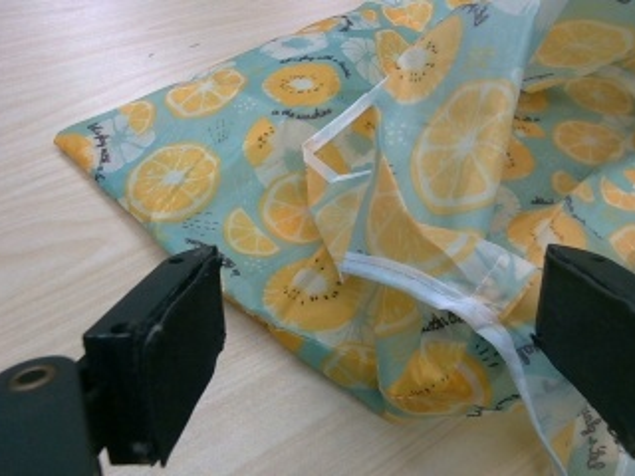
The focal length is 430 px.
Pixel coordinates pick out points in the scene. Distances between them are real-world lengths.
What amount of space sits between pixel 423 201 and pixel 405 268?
1.30 inches

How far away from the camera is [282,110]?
254mm

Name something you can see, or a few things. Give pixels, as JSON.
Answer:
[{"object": "cloth bag", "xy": [443, 229]}]

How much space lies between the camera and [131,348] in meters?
0.065

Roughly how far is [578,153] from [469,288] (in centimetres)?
21.0

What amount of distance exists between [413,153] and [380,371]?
3.32 inches

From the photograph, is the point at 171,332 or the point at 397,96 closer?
the point at 171,332

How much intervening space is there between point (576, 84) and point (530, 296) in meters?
0.261

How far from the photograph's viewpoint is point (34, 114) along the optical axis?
27.7cm

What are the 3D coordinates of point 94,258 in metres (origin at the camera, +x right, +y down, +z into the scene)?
(-0.110, 0.010, 0.219)

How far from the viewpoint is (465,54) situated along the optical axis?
0.164m

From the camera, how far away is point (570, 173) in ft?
0.855

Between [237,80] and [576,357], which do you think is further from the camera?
[237,80]

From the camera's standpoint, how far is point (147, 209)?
22.9cm

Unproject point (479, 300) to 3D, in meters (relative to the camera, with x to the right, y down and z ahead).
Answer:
(0.045, 0.018, 0.118)

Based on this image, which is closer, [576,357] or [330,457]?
[576,357]

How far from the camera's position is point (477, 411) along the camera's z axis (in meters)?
0.138

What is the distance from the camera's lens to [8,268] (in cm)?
21.2
